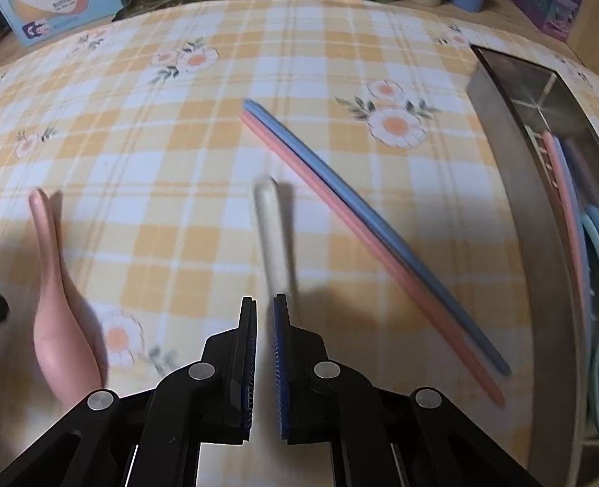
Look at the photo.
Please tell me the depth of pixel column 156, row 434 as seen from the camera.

2.1 in

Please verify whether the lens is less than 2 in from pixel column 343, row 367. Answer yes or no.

no

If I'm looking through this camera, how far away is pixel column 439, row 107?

8.1 in

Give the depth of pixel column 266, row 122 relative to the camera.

7.5 in

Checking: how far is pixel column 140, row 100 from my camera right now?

8.5 in

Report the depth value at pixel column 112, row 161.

7.5 in

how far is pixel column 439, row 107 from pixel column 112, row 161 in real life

9.3 in

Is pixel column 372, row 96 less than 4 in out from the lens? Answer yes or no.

no

